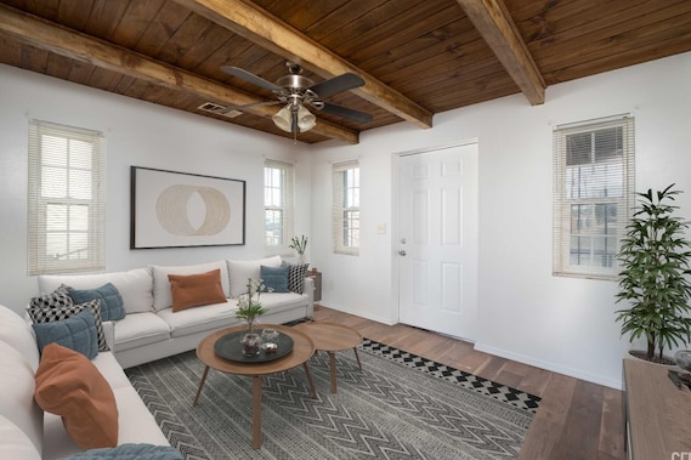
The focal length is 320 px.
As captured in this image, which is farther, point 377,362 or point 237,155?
point 237,155

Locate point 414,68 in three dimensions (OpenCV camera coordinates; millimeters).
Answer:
(570, -1353, 2737)

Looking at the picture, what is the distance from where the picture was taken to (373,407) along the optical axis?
7.66 ft

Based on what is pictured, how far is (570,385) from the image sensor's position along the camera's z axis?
9.16 feet

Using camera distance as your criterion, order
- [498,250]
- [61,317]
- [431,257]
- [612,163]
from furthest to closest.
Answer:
[431,257] → [498,250] → [612,163] → [61,317]

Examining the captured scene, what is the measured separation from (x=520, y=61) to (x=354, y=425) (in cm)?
271

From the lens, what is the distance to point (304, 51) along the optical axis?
7.21ft

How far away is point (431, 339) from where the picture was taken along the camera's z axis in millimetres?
3783

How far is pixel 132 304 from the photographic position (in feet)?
9.86

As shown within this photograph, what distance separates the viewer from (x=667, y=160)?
8.47 feet

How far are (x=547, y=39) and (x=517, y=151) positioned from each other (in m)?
1.12

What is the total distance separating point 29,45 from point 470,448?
4026mm

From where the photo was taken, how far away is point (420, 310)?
4.17 meters

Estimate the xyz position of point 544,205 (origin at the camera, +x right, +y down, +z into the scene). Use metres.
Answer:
(1.84, -0.23, 3.11)

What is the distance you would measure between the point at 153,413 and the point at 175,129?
297 cm

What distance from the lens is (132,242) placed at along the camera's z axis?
3.37m

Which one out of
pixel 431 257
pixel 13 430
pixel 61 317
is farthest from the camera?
pixel 431 257

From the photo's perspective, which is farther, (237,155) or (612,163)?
(237,155)

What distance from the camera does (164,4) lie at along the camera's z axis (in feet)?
6.27

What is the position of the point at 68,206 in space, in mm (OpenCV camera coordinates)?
(-2679, -223, 2994)

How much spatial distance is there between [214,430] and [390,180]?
3.28 m

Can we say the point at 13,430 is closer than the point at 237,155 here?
Yes

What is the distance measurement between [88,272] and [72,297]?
0.69 meters
